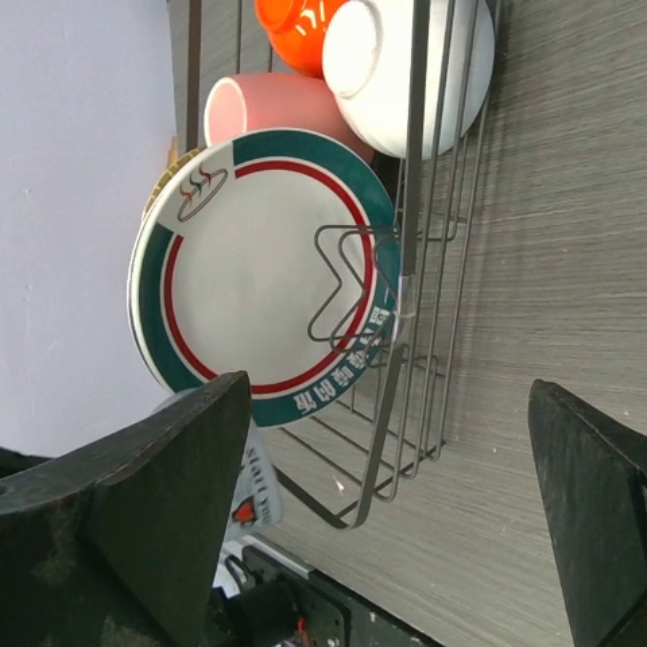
1. If you numbered the small white cup at column 367, row 46 and the pink mug at column 268, row 100 from right to left, which would get number 1: the pink mug at column 268, row 100 or the small white cup at column 367, row 46? Format: JSON
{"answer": "the small white cup"}
2. To correct an aim that landed on the small white cup at column 367, row 46 when the pink mug at column 268, row 100 was the target, which way in the image should it move, right or left? Format: JSON
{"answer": "left"}
